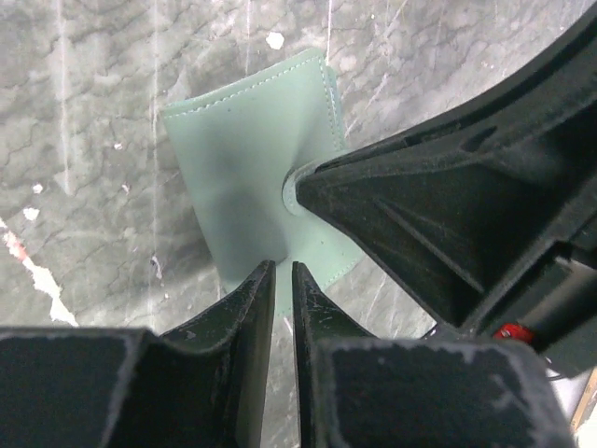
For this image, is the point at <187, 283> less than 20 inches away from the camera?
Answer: yes
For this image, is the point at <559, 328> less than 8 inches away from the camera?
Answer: yes
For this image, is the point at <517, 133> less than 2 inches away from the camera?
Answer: no
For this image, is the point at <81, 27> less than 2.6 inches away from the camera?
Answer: no
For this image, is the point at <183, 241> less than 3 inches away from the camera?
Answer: no
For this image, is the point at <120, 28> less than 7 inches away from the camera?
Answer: yes
